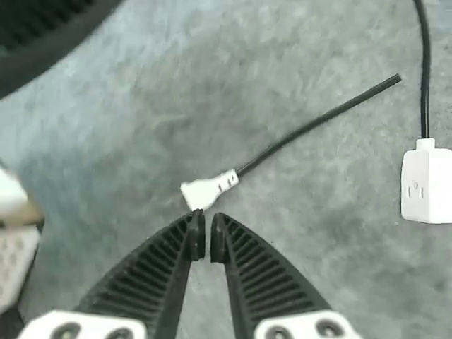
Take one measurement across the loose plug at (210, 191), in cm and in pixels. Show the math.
True size ~ 3.9 cm
Opposite edges: (184, 199), (236, 184)
Size in the image = sqrt((236 - 184)**2 + (199 - 184)**2) = 54 px
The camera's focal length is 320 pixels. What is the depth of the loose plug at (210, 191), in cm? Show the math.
Distance = focal length * true size / size in the image = 320 * 3.9 / 54 = 23.1 cm
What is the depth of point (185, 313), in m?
0.227
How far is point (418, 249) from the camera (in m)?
0.234
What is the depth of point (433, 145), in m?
0.220
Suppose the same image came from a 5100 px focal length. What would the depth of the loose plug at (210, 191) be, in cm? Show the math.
Distance = focal length * true size / size in the image = 5100 * 3.9 / 54 = 368.3 cm
